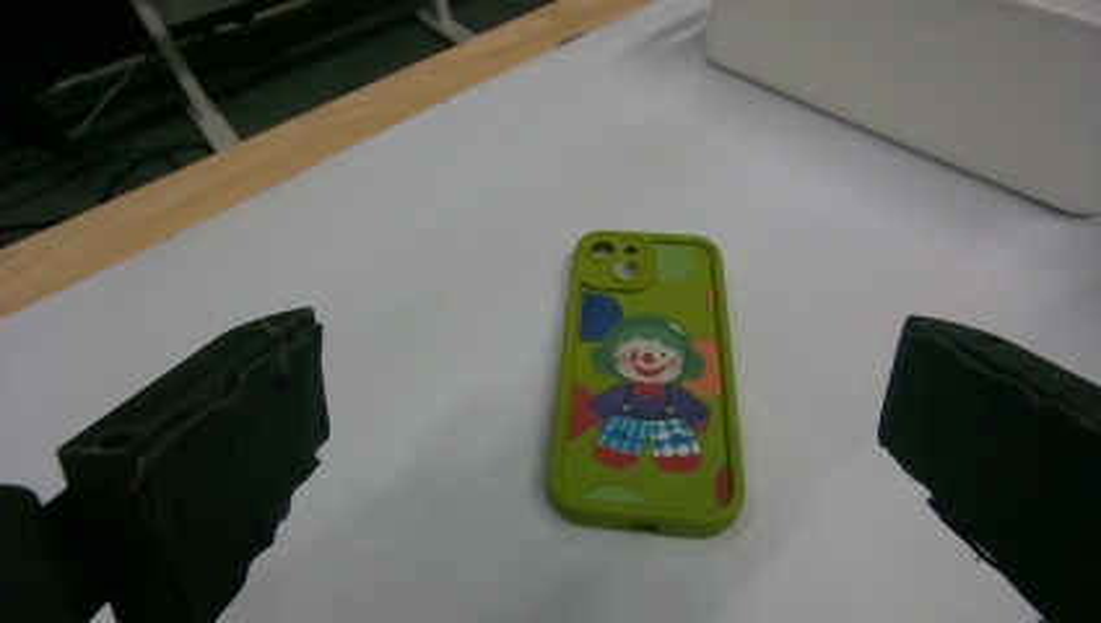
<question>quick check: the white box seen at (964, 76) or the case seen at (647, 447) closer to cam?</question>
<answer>case</answer>
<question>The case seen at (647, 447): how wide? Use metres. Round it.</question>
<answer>0.07</answer>
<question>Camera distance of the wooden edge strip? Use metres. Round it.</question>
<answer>0.37</answer>
